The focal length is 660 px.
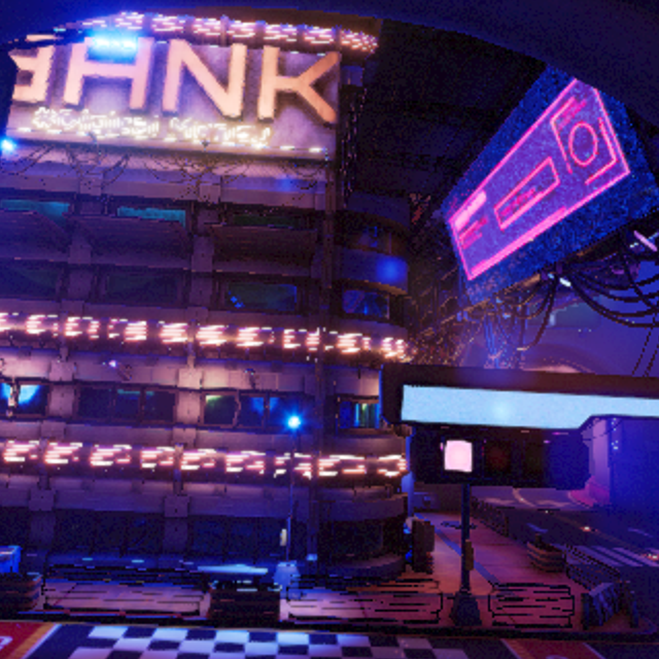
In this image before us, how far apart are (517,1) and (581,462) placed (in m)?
6.62

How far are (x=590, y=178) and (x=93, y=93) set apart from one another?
2109 cm

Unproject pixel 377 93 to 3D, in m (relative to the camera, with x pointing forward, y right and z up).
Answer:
(18.82, 1.45, 7.12)

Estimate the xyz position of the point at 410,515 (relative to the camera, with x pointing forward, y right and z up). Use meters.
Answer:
(44.68, 5.20, -11.42)

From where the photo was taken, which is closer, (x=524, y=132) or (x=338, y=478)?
(x=524, y=132)

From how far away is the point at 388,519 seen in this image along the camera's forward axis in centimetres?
2931

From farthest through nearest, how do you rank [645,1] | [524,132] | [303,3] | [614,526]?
[614,526], [524,132], [303,3], [645,1]

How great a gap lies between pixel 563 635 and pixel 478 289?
11.5 m

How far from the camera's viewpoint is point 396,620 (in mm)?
23000

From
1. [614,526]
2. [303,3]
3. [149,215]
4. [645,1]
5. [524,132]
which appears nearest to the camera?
[645,1]

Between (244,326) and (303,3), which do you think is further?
(244,326)

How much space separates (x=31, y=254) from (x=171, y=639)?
51.0ft

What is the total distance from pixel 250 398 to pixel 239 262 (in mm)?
5587

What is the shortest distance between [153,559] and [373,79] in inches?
763

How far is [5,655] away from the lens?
19.1 metres

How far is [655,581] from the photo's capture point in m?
31.4

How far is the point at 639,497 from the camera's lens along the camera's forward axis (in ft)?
164

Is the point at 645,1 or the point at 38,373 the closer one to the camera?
the point at 645,1

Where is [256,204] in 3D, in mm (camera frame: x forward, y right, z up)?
(27932, -3157, 5513)

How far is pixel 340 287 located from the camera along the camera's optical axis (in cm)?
2825

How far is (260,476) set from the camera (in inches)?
1059

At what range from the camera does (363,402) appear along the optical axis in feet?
92.7

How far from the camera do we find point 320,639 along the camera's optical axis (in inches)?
853
